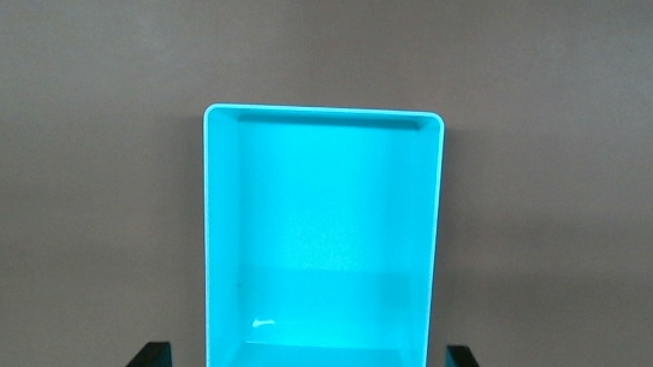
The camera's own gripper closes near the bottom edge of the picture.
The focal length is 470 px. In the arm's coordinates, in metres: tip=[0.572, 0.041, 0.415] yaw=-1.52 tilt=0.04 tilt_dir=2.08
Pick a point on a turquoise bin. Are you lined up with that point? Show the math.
Turquoise bin: pixel (322, 195)
Spot straight below the gripper: (342, 191)
Offset right in the image ~ -0.024 m
Offset up in the image ~ -0.005 m
Image right, in the arm's axes = (cos(yaw), sin(yaw)) = (cos(-1.52), sin(-1.52)) = (0.051, -0.999)
Image up, in the arm's axes = (-sin(yaw), cos(yaw)) = (0.999, 0.051)
Move = offset right * image right + offset up * image up = -0.024 * (0.051, -0.999) + (-0.005) * (0.999, 0.051) = (-0.006, 0.024) m
Goal = tip + move = (0.572, 0.041) + (-0.006, 0.024) = (0.566, 0.065) m
Distance to move = sqrt((-0.006)**2 + 0.024**2) = 0.025 m
Lined up (within 0.02 m)? 0.025 >= 0.02, so no
